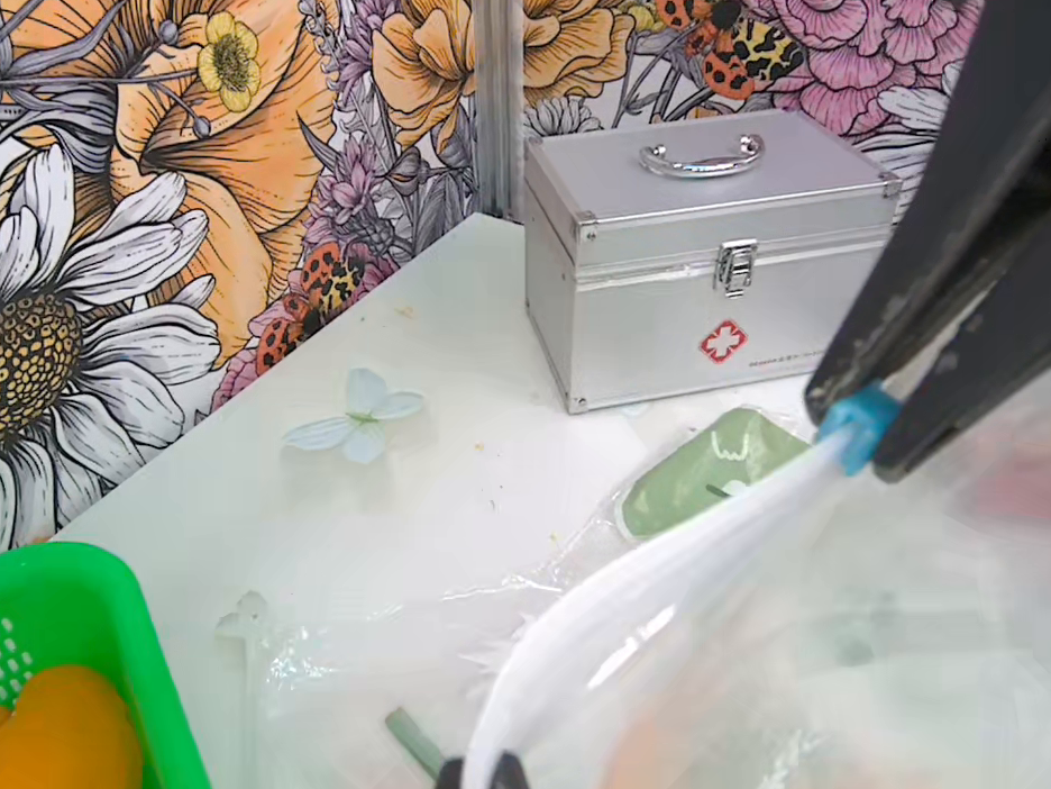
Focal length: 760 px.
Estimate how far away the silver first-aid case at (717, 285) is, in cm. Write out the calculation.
Actual size: about 21.0 cm
Edges: (696, 120), (730, 384)
Size in the image = sqrt((730 - 696)^2 + (384 - 120)^2) = 266 px
Depth = focal length * actual size / size in the image = 760 * 21.0 / 266 = 60.0 cm
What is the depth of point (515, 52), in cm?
83.6
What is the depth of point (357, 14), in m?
0.666
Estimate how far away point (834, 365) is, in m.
0.117
